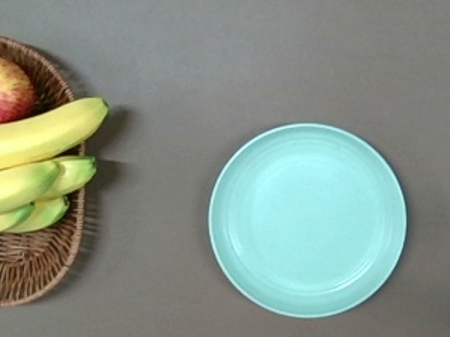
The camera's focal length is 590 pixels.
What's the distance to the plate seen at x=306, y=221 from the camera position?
60.9 cm
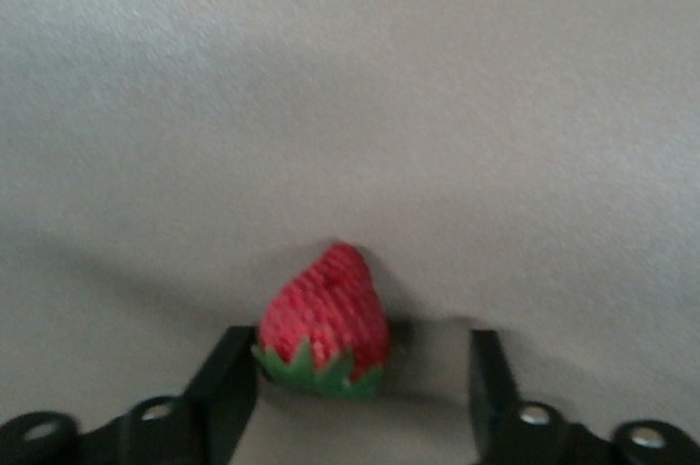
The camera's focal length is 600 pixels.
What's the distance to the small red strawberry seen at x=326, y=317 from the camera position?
13.2 cm
